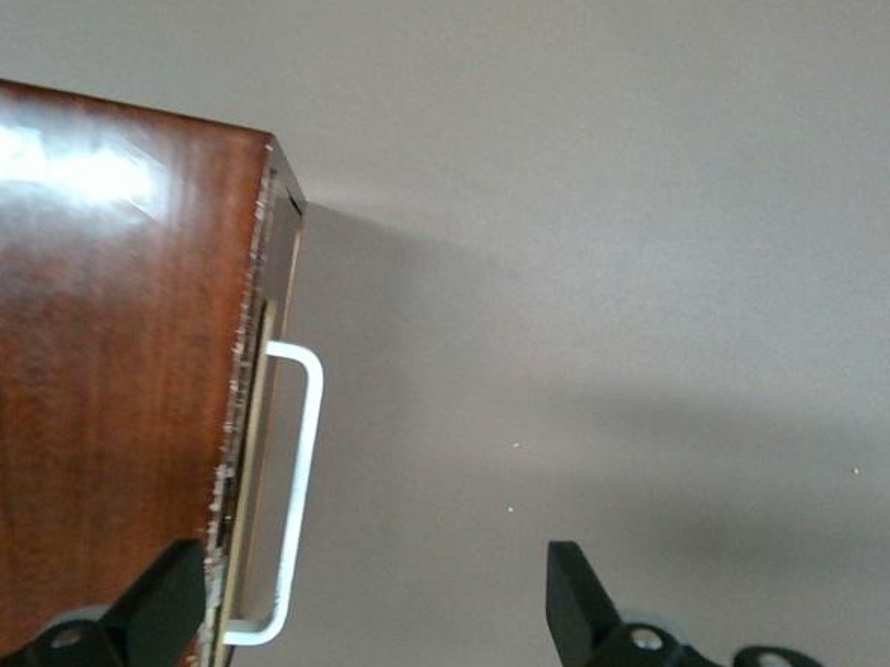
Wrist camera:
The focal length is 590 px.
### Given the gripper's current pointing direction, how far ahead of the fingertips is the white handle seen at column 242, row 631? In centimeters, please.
13.7 cm more.

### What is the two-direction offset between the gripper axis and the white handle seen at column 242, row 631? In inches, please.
You'd move 3.2 in left and 3.9 in down.

